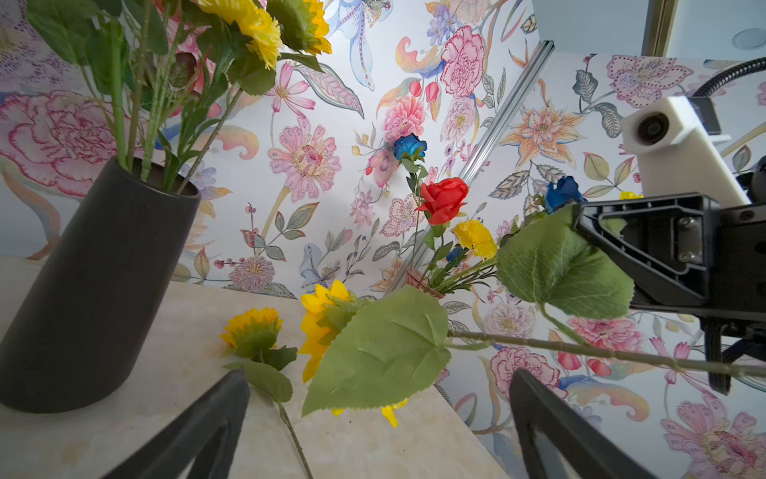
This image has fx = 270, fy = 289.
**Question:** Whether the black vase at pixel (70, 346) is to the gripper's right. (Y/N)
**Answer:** N

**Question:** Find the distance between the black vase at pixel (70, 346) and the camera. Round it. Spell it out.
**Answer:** Twenty-two centimetres

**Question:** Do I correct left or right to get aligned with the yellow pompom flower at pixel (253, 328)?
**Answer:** Left

